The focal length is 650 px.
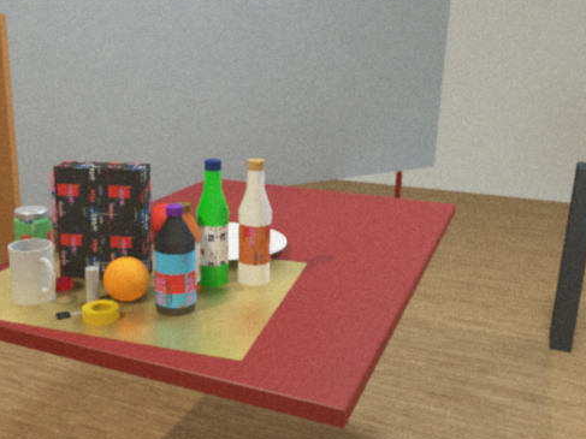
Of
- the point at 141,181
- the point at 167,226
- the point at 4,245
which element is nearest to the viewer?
the point at 167,226

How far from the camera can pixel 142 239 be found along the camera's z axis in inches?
46.55

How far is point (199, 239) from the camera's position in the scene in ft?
3.77

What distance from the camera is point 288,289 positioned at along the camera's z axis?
1.21 m

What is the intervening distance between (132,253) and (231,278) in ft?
0.64

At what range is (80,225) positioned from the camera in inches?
46.37

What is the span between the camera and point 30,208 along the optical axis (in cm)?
125.9

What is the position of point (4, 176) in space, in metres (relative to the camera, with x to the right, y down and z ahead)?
(-1.156, -0.174, 2.526)

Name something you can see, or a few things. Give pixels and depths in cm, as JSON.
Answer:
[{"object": "bottle", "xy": [254, 229], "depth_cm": 118.4}, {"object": "mug", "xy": [31, 271], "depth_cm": 106.3}]

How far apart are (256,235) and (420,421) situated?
1260 millimetres

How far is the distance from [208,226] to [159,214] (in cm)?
32.4

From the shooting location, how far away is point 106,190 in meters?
1.16

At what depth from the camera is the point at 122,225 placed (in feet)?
3.86

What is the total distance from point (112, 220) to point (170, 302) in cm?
22.0

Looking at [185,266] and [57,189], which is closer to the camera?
[185,266]

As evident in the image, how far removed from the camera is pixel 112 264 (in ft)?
3.60

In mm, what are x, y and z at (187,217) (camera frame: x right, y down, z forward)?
(-185, -4, 1132)

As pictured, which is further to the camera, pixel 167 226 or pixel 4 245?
pixel 4 245
